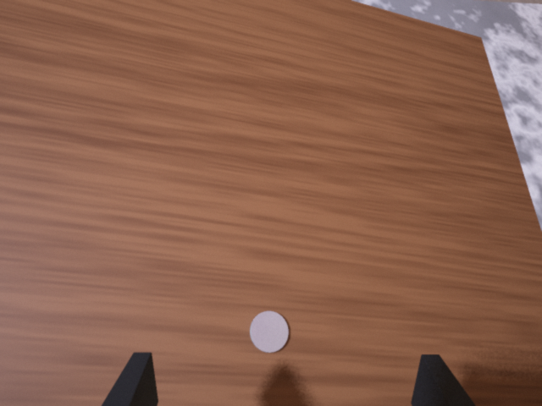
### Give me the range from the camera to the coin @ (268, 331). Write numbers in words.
seventeen centimetres

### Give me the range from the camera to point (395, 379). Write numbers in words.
eighteen centimetres

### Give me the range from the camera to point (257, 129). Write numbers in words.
twenty-three centimetres

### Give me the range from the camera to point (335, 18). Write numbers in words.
twenty-nine centimetres

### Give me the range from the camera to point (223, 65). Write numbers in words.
twenty-four centimetres

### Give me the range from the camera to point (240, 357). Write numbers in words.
seventeen centimetres

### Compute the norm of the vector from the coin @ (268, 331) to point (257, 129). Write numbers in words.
twelve centimetres

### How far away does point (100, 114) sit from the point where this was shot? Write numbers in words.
twenty centimetres

